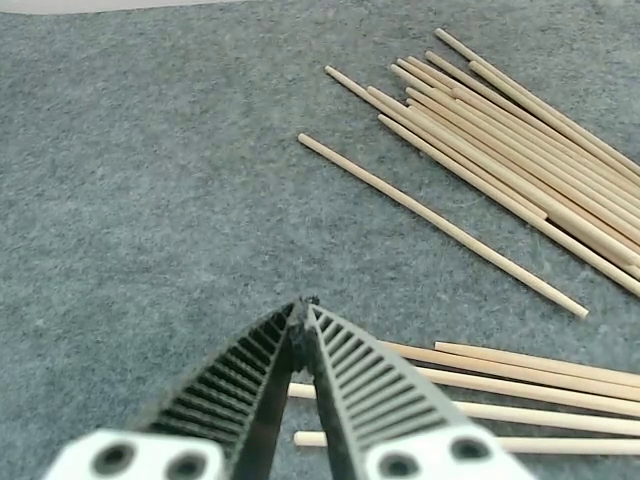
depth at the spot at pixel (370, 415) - 8.6 cm
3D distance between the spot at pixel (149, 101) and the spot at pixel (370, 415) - 33.0 cm
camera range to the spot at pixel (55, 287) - 25.5 cm
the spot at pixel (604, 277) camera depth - 22.4 cm
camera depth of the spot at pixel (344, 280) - 23.8 cm
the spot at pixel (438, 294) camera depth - 22.8 cm
